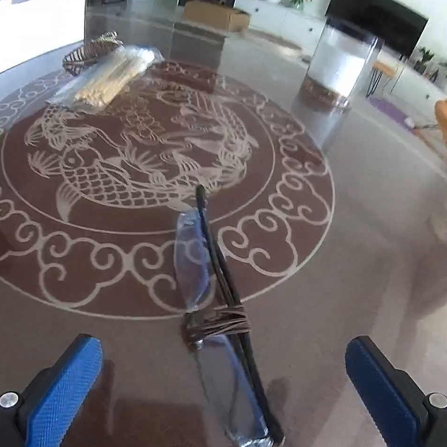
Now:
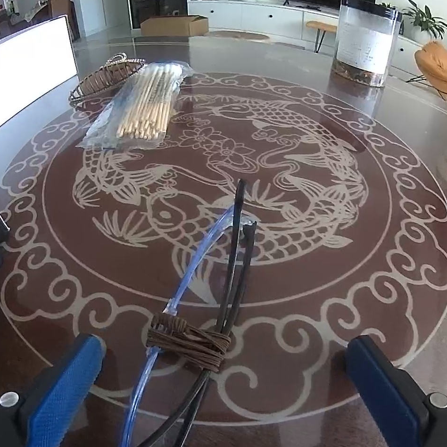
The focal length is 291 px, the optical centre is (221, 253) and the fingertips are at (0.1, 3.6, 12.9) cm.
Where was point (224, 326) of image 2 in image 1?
[64, 237]
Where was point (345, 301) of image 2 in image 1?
[157, 248]
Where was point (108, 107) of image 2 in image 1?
[81, 75]
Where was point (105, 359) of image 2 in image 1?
out of view
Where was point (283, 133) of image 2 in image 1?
[200, 121]
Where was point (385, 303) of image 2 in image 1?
[192, 262]
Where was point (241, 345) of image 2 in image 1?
[67, 251]
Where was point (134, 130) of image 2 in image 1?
[87, 97]
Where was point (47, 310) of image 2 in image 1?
out of view
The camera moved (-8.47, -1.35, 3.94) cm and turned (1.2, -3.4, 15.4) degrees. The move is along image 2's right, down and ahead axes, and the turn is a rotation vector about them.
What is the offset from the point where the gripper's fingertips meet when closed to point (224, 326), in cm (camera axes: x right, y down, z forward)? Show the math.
Match in image 1: (64, 237)
Lens distortion: too large to triangulate
Depth by eye ≈ 12.0 cm
Right of the camera = (x − centre x) × depth / focal length = (224 − 221) × 12.0 / 291 = 0.1 cm
Down from the camera = (y − centre y) × depth / focal length = (326 − 253) × 12.0 / 291 = 3.0 cm
Offset = (right, down, depth) − fingertips = (0.1, 3.0, 12.0) − (0.1, 3.6, 12.9) = (0.0, -0.6, -0.9) cm
Is that point where the fingertips would close? yes
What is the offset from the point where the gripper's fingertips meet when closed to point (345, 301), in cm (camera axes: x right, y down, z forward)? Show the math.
Match in image 1: (157, 248)
Lens distortion: large, but it mostly cancels out here
Without the rotation = (157, 248) rotated by (-1.2, 3.4, -15.4) degrees = (176, 269)
Parallax in x = 176 − 345 = -169 px
Pixels from centre = 176 − 221 = -45 px
Depth = (focal length × move right − pixels from centre × move ahead) / parallax = (291 × (-8.47) − (-45) × 3.94) / (-169) = (-2464.77 − (-177.3)) / (-169) = -2287.47 / (-169) = 13.5 cm
Right of the camera ≈ 6.2 cm
Down from the camera ≈ 2.4 cm
Offset = (right, down, depth) − fingertips = (6.2, 2.4, 13.5) − (0.1, 3.6, 12.9) = (6.1, -1.2, 0.6) cm
Is that point where the fingertips would close? no
